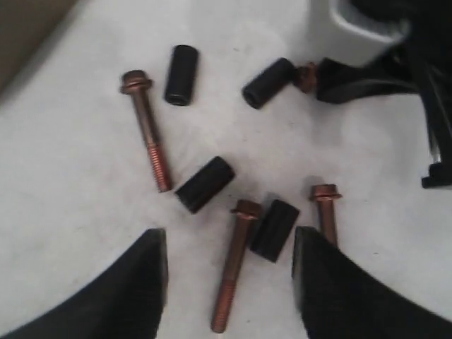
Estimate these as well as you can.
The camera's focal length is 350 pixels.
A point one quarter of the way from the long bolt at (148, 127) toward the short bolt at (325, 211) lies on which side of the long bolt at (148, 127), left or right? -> right
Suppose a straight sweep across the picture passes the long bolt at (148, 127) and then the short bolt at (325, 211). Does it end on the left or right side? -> right
